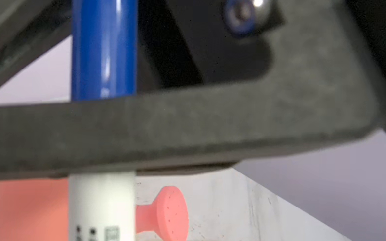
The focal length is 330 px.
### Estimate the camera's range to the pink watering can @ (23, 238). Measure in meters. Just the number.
0.257

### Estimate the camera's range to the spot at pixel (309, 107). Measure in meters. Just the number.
0.057

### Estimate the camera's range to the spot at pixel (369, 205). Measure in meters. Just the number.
0.591

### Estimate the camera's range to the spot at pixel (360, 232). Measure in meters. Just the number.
0.601

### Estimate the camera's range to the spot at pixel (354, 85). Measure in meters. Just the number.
0.059

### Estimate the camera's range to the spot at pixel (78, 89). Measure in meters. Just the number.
0.060

